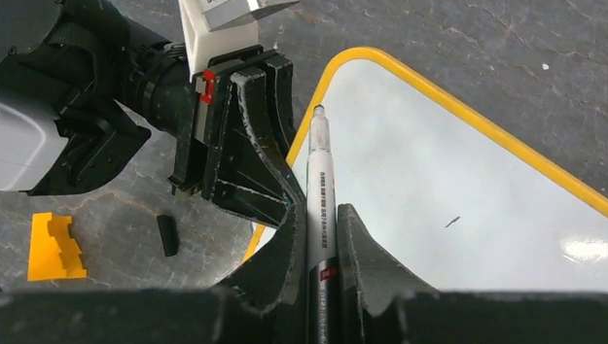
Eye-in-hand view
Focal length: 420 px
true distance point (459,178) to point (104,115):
228 millimetres
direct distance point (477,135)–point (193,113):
158 millimetres
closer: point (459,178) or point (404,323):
point (404,323)
